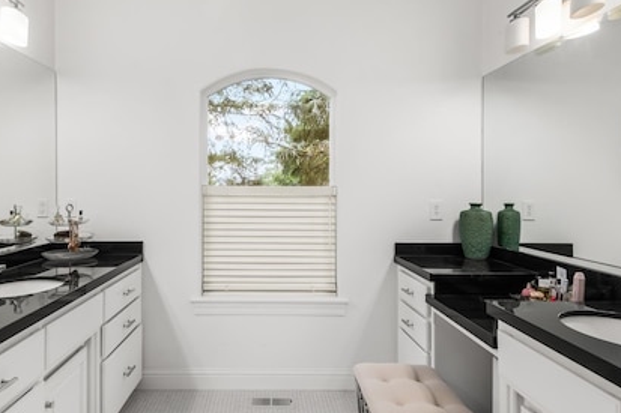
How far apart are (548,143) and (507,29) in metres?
0.66

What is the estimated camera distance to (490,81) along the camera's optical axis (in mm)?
3000

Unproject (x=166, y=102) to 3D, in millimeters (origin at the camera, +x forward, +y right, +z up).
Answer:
(2882, -953, 682)

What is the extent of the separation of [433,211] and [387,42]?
3.75 feet

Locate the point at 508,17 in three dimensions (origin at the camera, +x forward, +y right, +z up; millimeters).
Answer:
(2622, 1090, 1058)

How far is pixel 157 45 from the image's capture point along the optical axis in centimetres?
286

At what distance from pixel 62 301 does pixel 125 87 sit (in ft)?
5.48

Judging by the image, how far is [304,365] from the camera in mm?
3032

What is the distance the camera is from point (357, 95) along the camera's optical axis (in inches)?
118

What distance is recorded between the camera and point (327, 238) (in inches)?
122

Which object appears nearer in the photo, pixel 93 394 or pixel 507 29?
pixel 93 394

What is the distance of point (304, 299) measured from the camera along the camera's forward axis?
3.02 meters

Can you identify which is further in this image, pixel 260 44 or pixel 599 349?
pixel 260 44

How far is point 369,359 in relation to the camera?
3.07 meters

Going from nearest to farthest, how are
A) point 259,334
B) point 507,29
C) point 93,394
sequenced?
point 93,394 < point 507,29 < point 259,334

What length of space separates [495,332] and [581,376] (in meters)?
0.58

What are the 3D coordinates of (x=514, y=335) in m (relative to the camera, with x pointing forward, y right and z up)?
(1.59, 0.66, -0.42)

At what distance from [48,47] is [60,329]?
1.95 meters

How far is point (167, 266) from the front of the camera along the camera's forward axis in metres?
2.93

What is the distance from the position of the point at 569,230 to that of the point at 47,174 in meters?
2.94

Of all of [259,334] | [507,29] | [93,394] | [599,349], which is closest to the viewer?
[599,349]

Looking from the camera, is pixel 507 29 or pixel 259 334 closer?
pixel 507 29

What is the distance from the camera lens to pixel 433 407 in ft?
6.11
